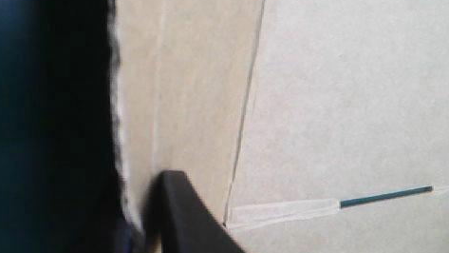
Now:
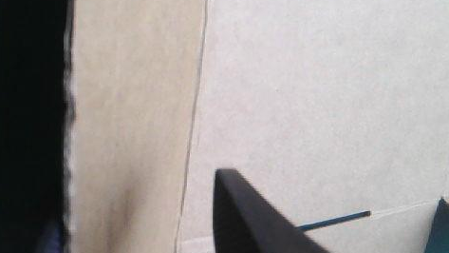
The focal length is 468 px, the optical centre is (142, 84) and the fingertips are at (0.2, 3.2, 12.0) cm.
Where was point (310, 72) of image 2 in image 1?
[377, 38]
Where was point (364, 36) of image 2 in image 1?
[438, 1]
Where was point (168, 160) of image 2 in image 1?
[218, 122]
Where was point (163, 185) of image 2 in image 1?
[212, 148]
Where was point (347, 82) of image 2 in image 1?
[416, 49]
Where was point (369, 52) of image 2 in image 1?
[442, 18]
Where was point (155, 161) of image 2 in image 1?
[203, 121]
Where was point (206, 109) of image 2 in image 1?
[263, 74]
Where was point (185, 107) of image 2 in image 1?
[239, 69]
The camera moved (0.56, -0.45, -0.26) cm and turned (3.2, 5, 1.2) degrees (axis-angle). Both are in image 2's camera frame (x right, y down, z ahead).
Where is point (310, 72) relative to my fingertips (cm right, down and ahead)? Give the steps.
Same point in image 1: (377, 38)
Lens distortion: small, but the point shifts too little to triangulate reliably
Estimated depth ≈ 21.2 cm
Right of the camera = (x - centre x) · depth / focal length = (310 - 142) · 21.2 / 468 = 7.6 cm
Down from the camera = (y - centre y) · depth / focal length = (72 - 84) · 21.2 / 468 = -0.5 cm
Offset = (right, down, depth) - fingertips = (7.6, -0.5, 21.2) - (0.2, 3.2, 12.0) = (7.4, -3.7, 9.2) cm
Between the fingers? no
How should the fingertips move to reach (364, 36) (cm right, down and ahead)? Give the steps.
Same point in image 1: (438, 1)
Lens distortion: small, but the point shifts too little to triangulate reliably
Estimated depth ≈ 22.0 cm
Right of the camera = (x - centre x) · depth / focal length = (364 - 142) · 22.0 / 468 = 10.4 cm
Down from the camera = (y - centre y) · depth / focal length = (36 - 84) · 22.0 / 468 = -2.3 cm
Offset = (right, down, depth) - fingertips = (10.4, -2.3, 22.0) - (0.2, 3.2, 12.0) = (10.2, -5.5, 10.0) cm
Between the fingers? no
